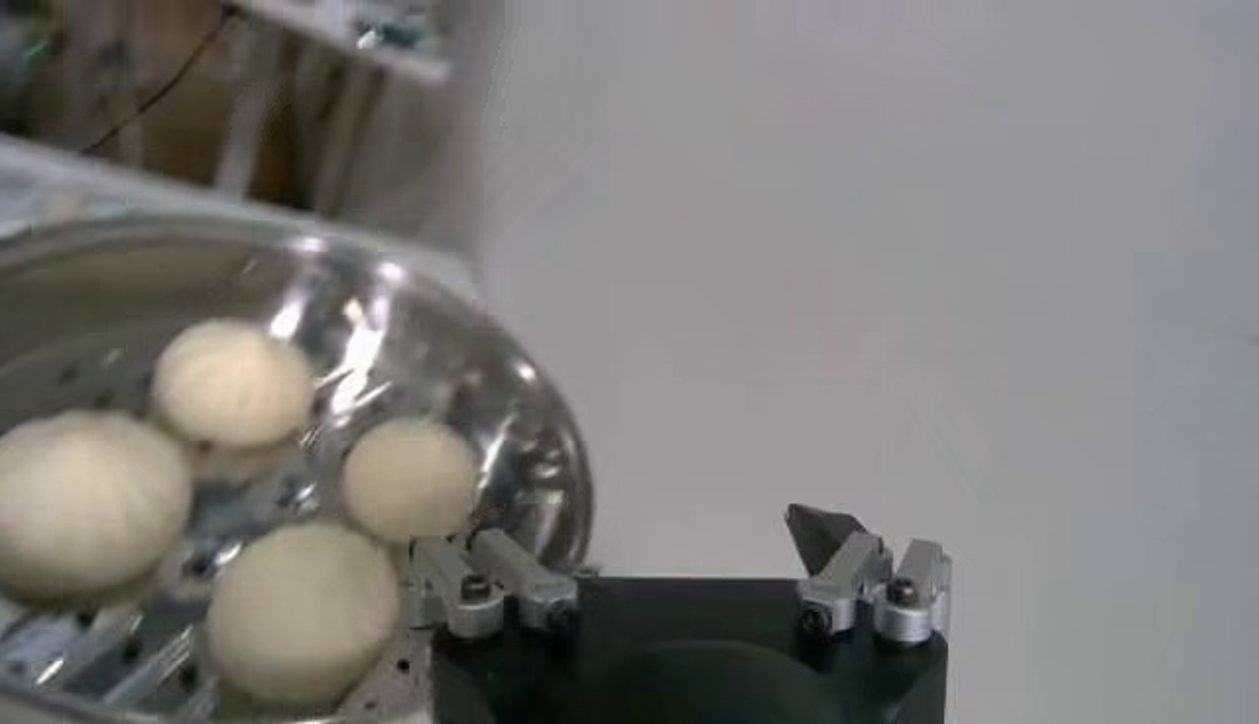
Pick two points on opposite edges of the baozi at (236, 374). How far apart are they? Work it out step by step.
Actual size ≈ 6.6 cm
Edge pixels: (220, 444), (248, 324)
Size in the image = √((248 − 220)² + (444 − 324)²) = 123 px
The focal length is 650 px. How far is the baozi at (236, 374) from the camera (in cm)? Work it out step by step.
Depth = focal length × actual size / size in the image = 650 × 6.6 / 123 = 34.9 cm
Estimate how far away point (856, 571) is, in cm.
16.6
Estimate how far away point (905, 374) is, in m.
0.395
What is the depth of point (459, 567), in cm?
16.1
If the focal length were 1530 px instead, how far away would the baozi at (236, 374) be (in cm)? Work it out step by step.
Depth = focal length × actual size / size in the image = 1530 × 6.6 / 123 = 82.1 cm
